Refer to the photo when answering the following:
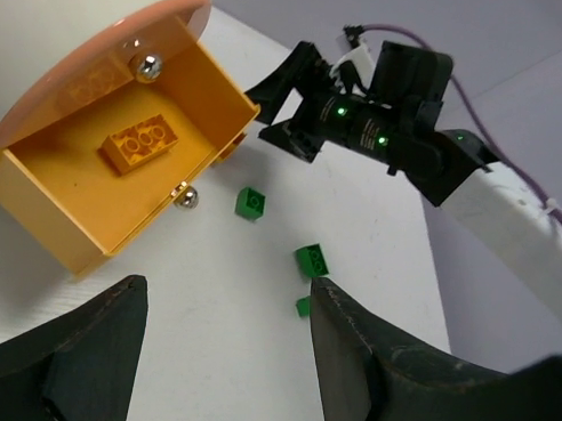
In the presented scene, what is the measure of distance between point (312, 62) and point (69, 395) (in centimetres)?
48.8

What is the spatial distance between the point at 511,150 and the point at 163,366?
0.78 m

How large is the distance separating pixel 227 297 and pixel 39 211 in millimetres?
293

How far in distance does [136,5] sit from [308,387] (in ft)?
1.60

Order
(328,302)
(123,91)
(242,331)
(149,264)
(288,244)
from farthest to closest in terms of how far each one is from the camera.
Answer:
1. (288,244)
2. (242,331)
3. (149,264)
4. (123,91)
5. (328,302)

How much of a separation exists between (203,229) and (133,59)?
0.930ft

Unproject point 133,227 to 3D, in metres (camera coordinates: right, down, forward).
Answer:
(-0.127, 0.015, 0.376)

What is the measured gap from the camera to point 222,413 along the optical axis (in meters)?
0.48

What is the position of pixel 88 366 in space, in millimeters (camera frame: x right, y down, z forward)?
(-41, 33, 90)

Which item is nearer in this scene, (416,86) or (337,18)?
(416,86)

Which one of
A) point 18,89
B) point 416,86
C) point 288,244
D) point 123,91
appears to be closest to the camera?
point 18,89

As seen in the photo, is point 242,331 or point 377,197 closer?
point 242,331

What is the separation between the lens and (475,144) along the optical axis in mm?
446

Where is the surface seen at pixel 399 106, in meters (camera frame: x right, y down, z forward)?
(0.118, -0.104, 0.467)

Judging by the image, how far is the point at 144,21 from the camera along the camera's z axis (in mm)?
268

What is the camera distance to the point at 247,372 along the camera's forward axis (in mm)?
524

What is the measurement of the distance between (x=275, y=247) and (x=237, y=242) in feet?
0.22

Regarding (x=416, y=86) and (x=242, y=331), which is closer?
(x=416, y=86)

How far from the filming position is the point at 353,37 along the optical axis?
54.1cm

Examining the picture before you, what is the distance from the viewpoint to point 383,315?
0.73 metres

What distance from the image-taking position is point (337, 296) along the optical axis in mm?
122

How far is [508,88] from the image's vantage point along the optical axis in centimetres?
94.4

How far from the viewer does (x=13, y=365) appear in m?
0.07
